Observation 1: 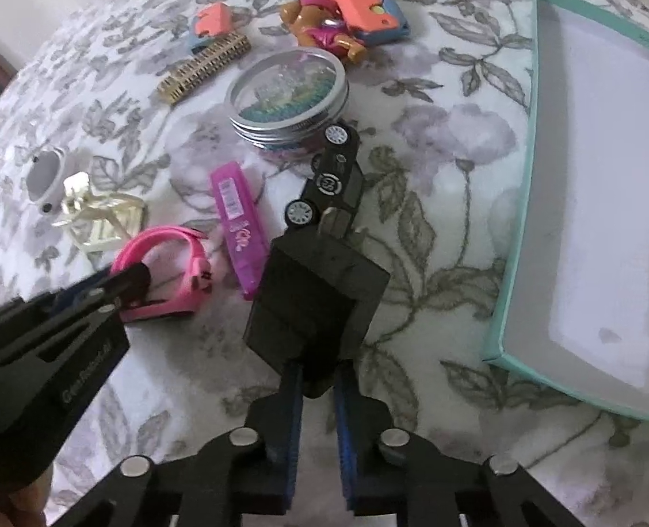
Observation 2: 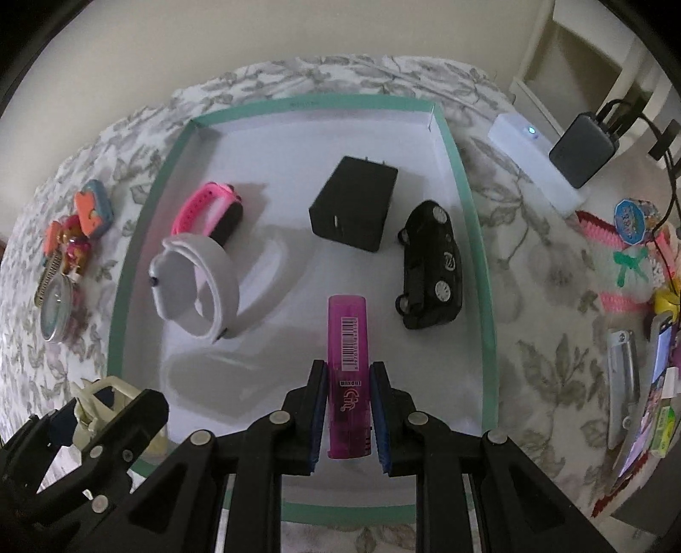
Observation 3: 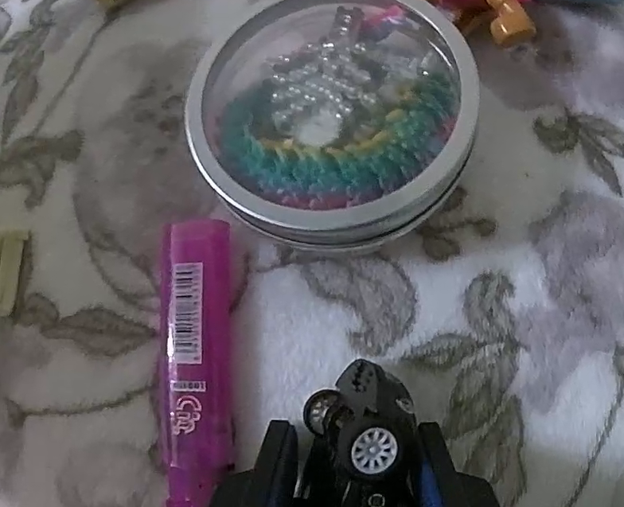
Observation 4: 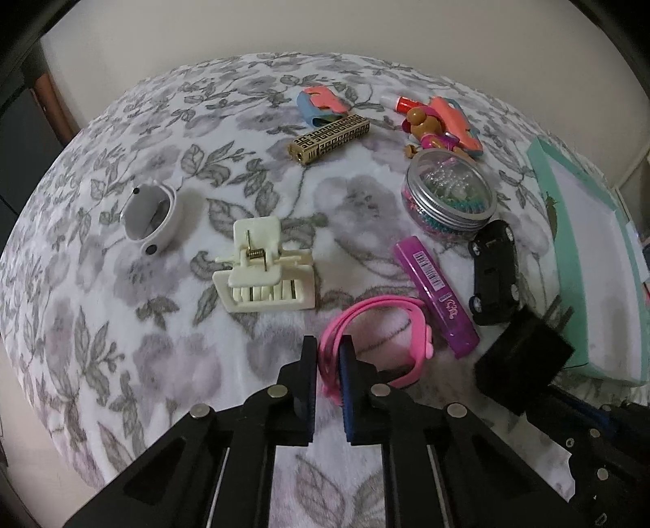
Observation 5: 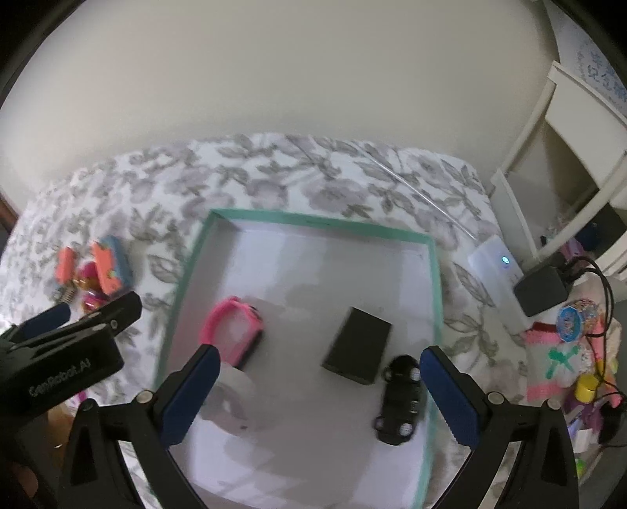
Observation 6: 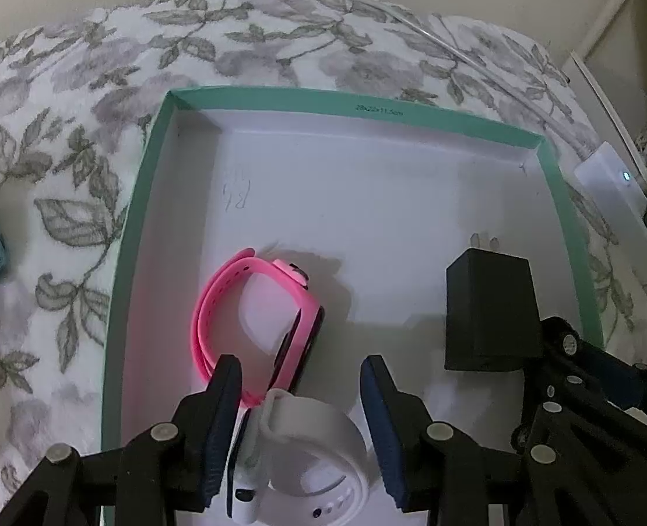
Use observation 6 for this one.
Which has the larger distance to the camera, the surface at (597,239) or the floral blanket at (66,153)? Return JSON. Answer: {"value": "surface at (597,239)"}
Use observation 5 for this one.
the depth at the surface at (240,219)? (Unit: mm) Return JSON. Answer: {"value_mm": 237}
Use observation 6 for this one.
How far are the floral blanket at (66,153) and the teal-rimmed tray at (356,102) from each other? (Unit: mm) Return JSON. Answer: {"value_mm": 174}
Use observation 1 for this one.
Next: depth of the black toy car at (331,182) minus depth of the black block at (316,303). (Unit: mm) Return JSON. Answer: {"value_mm": 33}
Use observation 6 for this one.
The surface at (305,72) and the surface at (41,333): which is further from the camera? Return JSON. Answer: {"value": "surface at (305,72)"}
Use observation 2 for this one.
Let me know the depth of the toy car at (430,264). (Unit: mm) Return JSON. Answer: {"value_mm": 127}
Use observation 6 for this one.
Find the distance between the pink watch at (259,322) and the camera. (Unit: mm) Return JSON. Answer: {"value_mm": 151}
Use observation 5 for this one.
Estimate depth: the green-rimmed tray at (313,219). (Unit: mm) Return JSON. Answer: {"value_mm": 228}
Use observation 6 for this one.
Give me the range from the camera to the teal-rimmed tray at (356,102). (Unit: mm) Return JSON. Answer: {"value_mm": 179}
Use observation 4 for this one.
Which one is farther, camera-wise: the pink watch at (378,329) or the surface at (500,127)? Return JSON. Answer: {"value": "surface at (500,127)"}
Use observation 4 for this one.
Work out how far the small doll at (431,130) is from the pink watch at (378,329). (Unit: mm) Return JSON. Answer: {"value_mm": 182}
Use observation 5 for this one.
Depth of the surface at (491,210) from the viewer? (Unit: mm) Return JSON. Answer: {"value_mm": 291}
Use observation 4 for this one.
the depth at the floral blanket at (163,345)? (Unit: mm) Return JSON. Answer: {"value_mm": 130}
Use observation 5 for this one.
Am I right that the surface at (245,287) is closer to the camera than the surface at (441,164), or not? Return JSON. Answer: {"value": true}
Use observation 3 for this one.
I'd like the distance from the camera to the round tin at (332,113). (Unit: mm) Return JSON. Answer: {"value_mm": 107}
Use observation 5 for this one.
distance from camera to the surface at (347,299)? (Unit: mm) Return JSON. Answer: {"value_mm": 220}
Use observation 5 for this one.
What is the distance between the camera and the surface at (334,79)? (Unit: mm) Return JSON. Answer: {"value_mm": 264}
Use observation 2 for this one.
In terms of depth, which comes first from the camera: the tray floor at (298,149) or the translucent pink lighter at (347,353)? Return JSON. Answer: {"value": "translucent pink lighter"}
